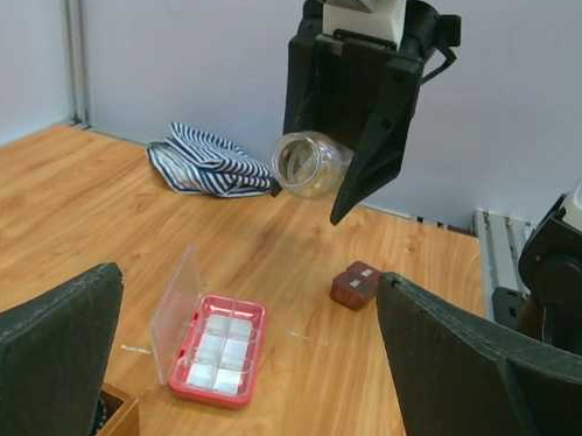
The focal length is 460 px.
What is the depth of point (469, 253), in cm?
58.2
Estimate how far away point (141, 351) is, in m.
0.389
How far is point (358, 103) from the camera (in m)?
0.354
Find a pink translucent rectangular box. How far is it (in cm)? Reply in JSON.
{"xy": [205, 335], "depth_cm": 40.6}
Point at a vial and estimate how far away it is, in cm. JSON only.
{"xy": [309, 162], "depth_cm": 31.8}
